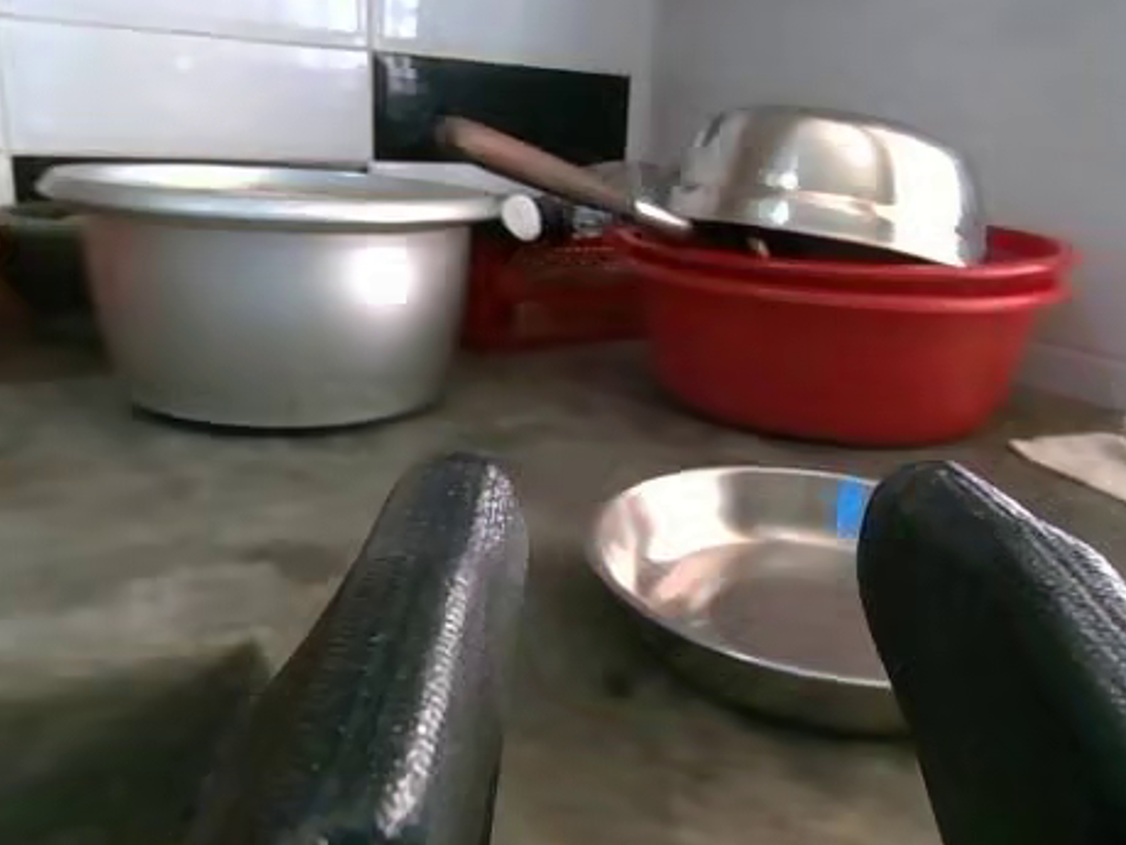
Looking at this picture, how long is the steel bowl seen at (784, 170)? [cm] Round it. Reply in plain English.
The longest side of the steel bowl seen at (784, 170) is approximately 17 cm.

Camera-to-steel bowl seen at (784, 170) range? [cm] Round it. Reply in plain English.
From the lens, the steel bowl seen at (784, 170) is about 57 cm away.

